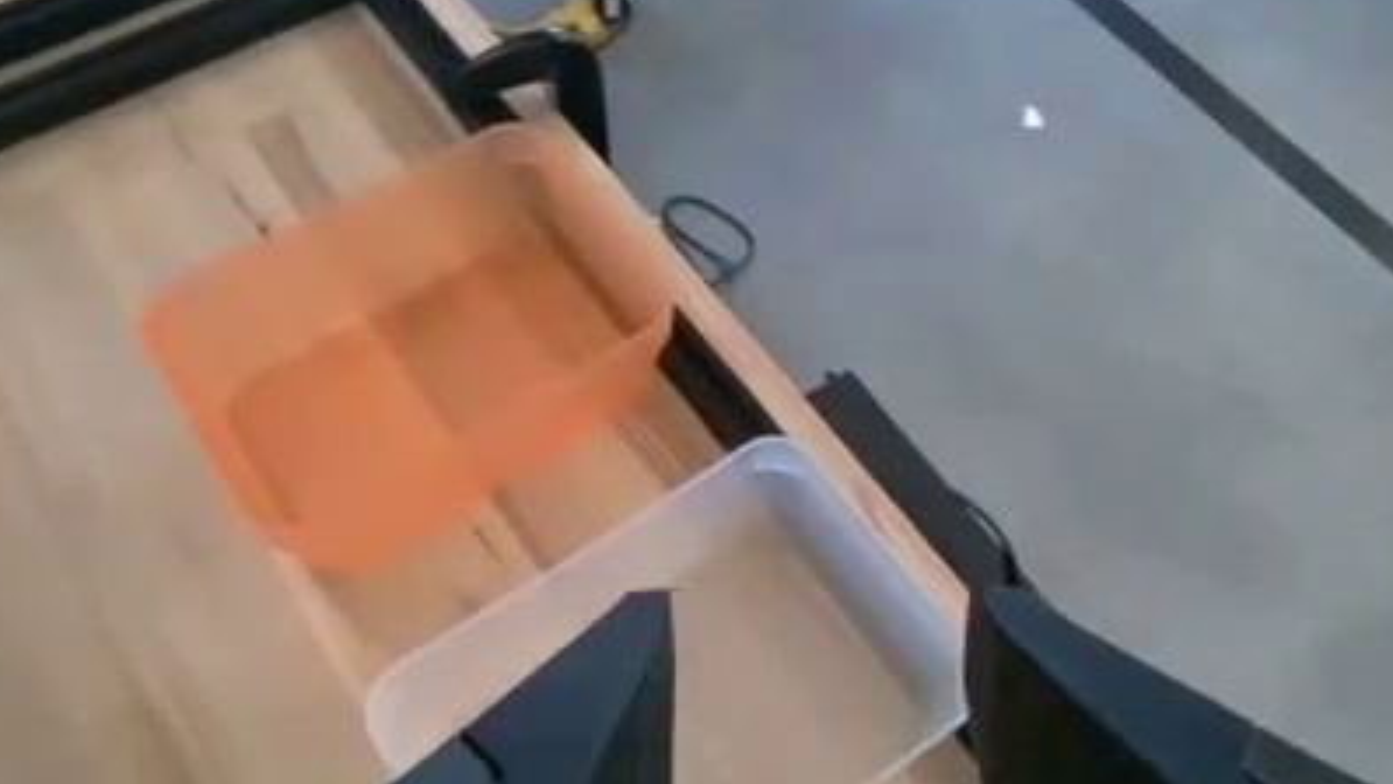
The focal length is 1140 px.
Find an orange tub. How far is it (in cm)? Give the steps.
Pixel: (404, 348)
Edges: (348, 205), (501, 484)
Size in pixels = sqrt((501 - 348)**2 + (484 - 205)**2) = 318 px
Real size ~ 13.7 cm
Distance = focal length * real size / size in pixels = 1140 * 13.7 / 318 = 49.1 cm
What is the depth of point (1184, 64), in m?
1.86
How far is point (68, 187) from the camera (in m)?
0.54
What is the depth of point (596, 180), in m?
0.51
